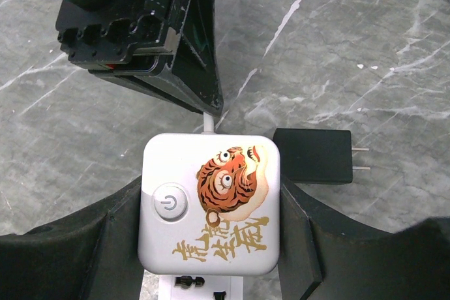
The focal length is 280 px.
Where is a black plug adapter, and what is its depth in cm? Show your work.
Location: (315, 150)
Edge pixels: (320, 183), (322, 130)
Size in the image = √((322 − 320)² + (183 − 130)²) = 53 px
True size ≈ 3.4 cm
Distance from the camera = focal length × true size ÷ size in the image = 280 × 3.4 ÷ 53 = 18.0 cm
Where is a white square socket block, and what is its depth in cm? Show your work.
Location: (208, 226)
Edge pixels: (208, 274), (211, 134)
Size in the image = √((211 − 208)² + (274 − 134)²) = 140 px
True size ≈ 5.5 cm
Distance from the camera = focal length × true size ÷ size in the image = 280 × 5.5 ÷ 140 = 11.0 cm
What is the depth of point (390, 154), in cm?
20.3
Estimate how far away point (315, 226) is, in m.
0.079
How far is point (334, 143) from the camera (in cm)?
18.1
